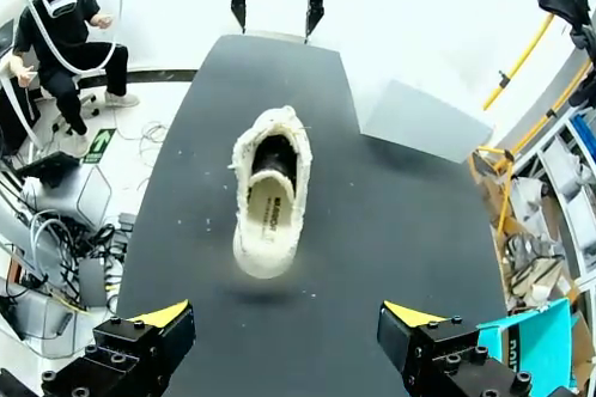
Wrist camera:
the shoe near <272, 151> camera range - 325 millimetres
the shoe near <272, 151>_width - 76 millimetres
